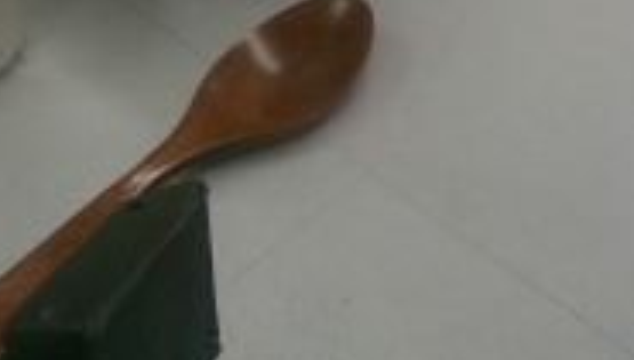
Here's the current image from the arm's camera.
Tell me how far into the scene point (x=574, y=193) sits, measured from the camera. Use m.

0.203m

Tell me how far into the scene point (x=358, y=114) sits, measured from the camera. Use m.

0.230m

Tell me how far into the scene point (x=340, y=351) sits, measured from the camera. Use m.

0.179m

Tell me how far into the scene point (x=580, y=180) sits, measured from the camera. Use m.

0.206m

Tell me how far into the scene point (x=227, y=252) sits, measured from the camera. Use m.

0.201m

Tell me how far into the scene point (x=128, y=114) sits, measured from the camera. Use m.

0.238m

